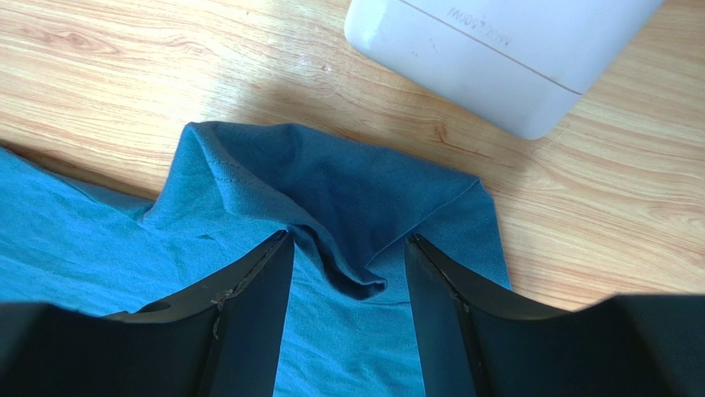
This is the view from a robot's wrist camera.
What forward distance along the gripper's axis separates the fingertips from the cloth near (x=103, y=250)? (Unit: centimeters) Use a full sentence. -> To be level with the cloth near (x=103, y=250), the gripper must still advance 4.6 cm.
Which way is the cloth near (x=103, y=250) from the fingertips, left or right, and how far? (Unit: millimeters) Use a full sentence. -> The left/right gap between the gripper fingers and the cloth near (x=103, y=250) measures 171 mm left.
